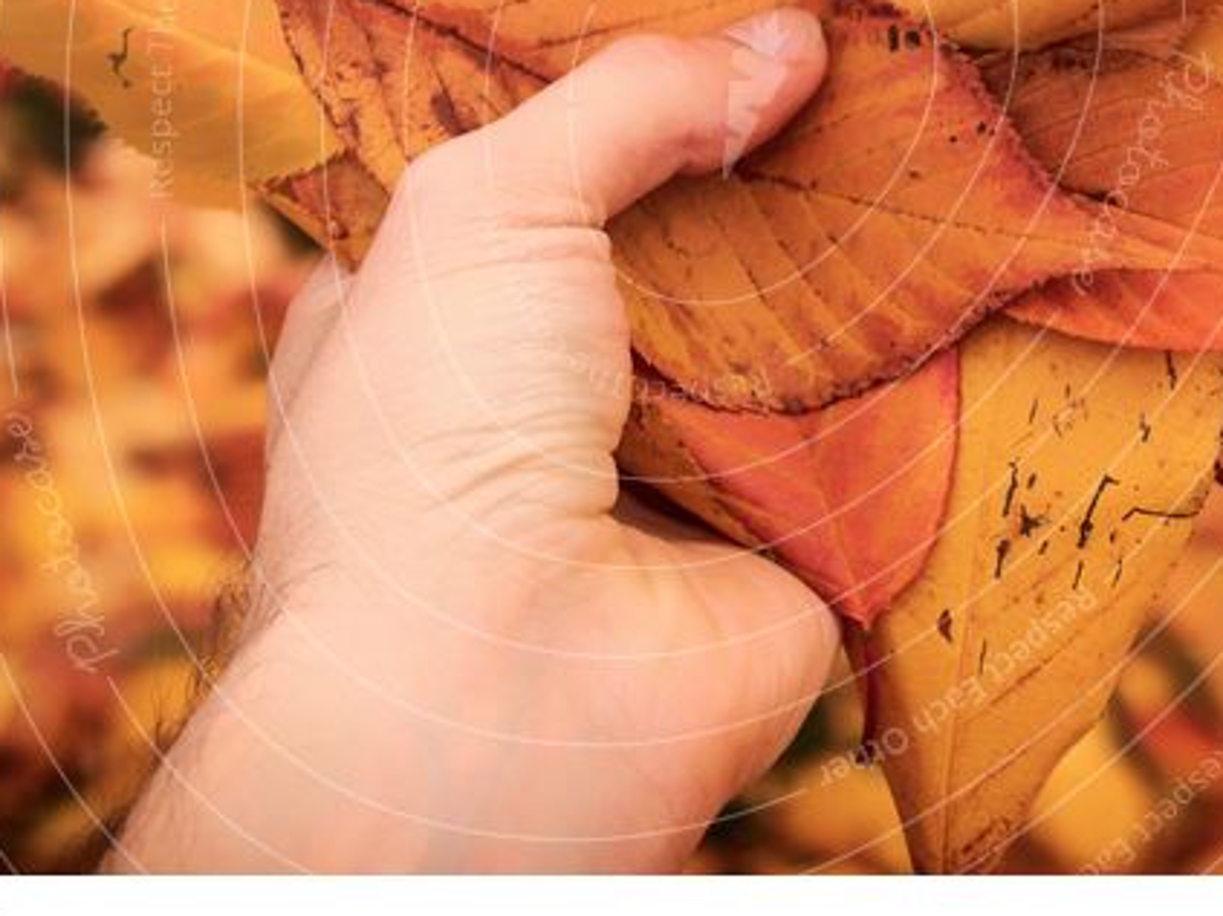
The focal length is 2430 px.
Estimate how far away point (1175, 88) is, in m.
0.326
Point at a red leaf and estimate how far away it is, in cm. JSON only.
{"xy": [834, 481], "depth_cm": 32.6}
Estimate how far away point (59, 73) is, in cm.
33.5
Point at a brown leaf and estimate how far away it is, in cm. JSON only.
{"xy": [704, 244], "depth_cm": 32.6}
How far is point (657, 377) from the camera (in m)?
0.326
